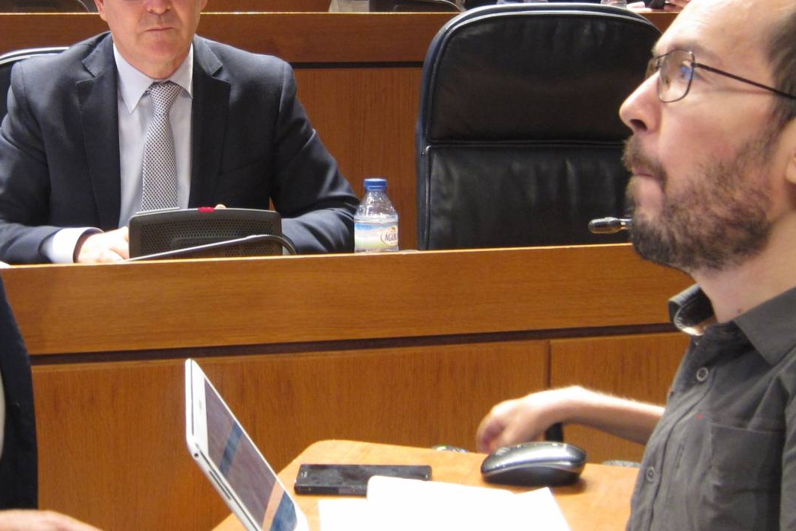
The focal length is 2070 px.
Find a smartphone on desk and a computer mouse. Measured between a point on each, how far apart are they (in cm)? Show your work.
Smartphone on desk: pixel (350, 477), depth: about 197.3 cm
Computer mouse: pixel (535, 464), depth: about 195.8 cm
Difference across the image: about 17.4 cm
Depth difference = 197.3 - 195.8 = 1.5 cm
Total distance = sqrt(difference across the image^2 + depth difference^2) = sqrt(17.4^2 + 1.5^2) = 17.5 cm
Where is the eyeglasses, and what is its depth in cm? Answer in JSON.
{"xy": [688, 66], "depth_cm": 175.1}
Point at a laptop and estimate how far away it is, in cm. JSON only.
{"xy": [252, 493], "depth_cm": 172.4}
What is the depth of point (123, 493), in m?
2.07
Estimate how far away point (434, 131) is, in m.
2.89
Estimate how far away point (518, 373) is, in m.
2.23
